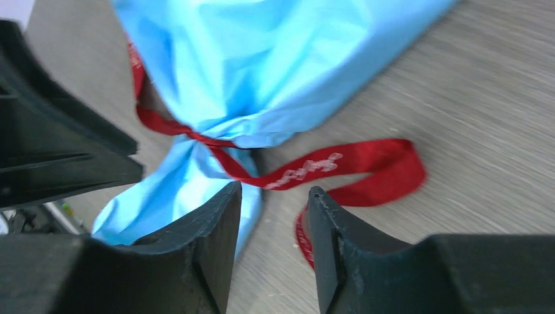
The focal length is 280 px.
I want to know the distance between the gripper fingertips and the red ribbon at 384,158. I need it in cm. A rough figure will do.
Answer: 11
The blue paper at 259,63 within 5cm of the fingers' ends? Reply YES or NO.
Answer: NO
